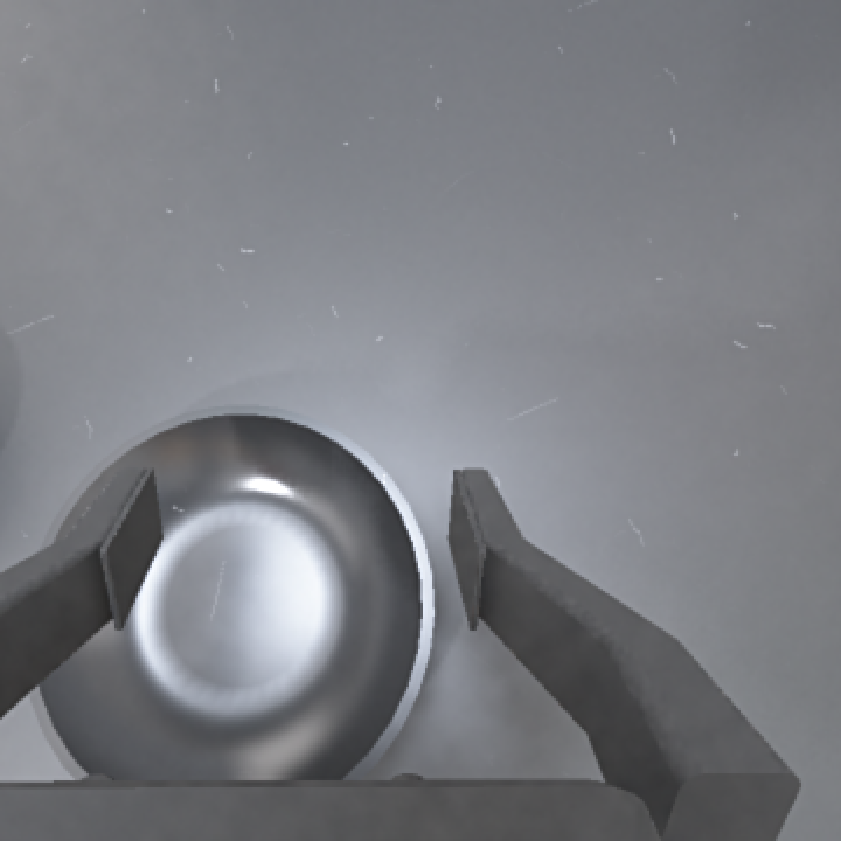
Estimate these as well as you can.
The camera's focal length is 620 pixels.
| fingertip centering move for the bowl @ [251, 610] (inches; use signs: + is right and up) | -0.7, -1.9 |
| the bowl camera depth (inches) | 7.4 |
